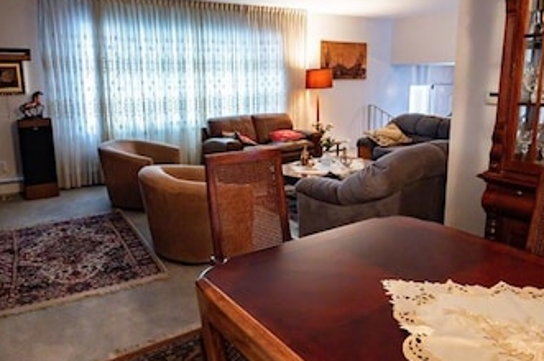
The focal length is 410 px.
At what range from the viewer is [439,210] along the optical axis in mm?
3400

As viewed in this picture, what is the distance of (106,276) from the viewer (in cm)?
287

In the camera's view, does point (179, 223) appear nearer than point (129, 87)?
Yes

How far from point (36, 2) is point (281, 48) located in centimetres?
348

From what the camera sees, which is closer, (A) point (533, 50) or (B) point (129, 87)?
(A) point (533, 50)

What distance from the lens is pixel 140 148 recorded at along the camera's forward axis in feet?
15.5

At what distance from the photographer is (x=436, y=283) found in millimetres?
1282

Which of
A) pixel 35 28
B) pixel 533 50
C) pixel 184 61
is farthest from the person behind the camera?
pixel 184 61

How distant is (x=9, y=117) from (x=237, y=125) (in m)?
2.84

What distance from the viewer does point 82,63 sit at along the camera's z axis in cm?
482

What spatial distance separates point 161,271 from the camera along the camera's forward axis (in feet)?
9.69

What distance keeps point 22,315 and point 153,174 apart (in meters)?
1.21

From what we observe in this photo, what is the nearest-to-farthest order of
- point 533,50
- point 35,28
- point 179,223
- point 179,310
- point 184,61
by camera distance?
point 533,50, point 179,310, point 179,223, point 35,28, point 184,61

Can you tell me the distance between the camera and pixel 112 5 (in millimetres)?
4827

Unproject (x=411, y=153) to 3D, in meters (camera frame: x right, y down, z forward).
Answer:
(0.96, -0.21, 2.93)

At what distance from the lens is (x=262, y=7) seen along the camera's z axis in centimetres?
600

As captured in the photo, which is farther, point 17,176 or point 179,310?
point 17,176

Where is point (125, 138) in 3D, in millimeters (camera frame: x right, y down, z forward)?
(-1944, -572, 5283)

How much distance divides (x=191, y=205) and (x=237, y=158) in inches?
52.0

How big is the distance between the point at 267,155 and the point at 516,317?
997 millimetres

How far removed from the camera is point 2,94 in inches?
175

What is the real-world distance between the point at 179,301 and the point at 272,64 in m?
4.61

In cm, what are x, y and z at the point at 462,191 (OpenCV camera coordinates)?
(130, 5, 295)
